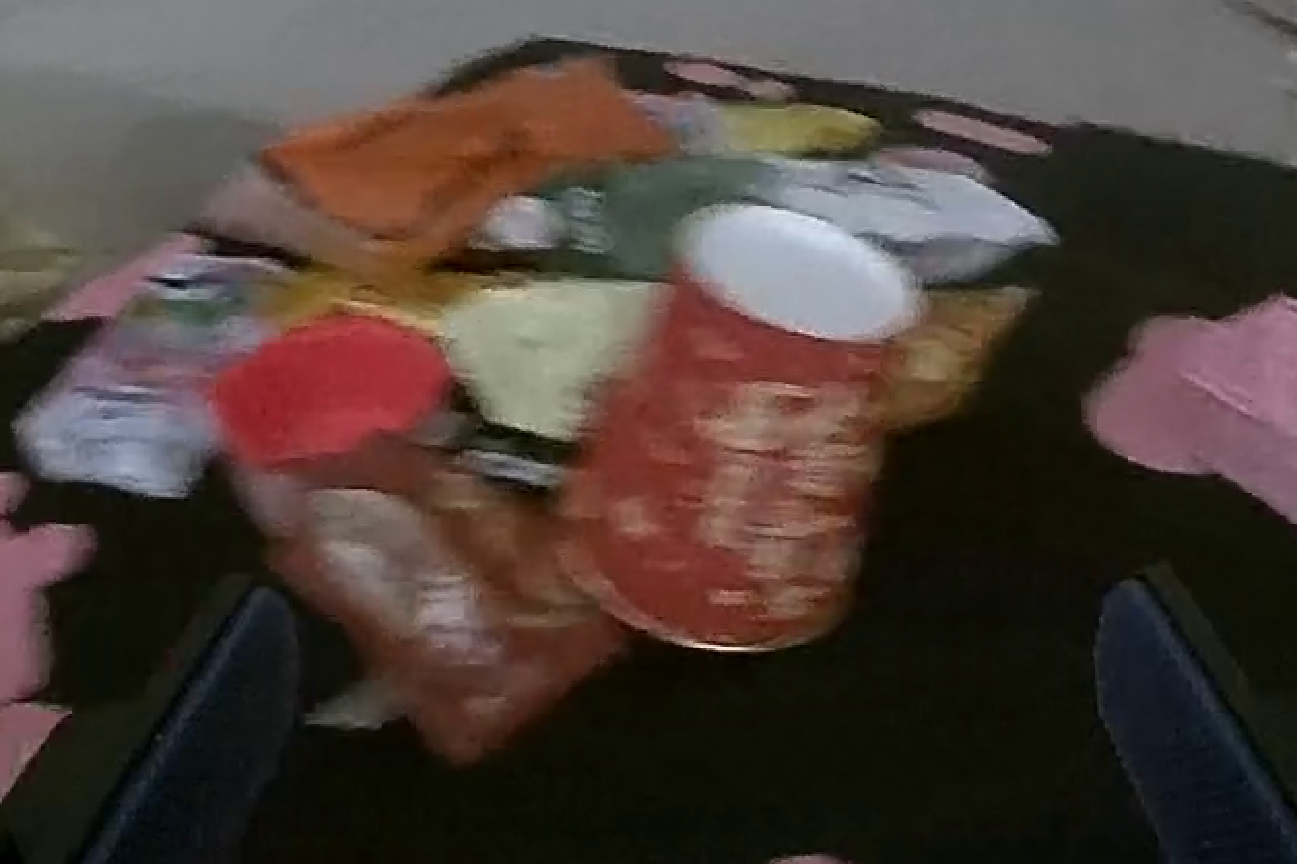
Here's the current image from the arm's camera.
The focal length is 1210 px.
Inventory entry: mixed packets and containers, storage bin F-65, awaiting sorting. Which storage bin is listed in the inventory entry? Bin F-65
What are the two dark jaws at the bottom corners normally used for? They are normally used to grip and pick up objects.
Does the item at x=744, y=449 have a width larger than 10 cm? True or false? false
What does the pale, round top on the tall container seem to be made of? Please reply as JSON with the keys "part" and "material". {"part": "pale round top", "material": "plastic"}
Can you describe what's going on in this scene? A jumble of colourful packets and containers is heaped on a black surface with pink shapes on it. Two dark gripper jaws reach in from the bottom corners, and the picture is blurred as if the camera were moving.
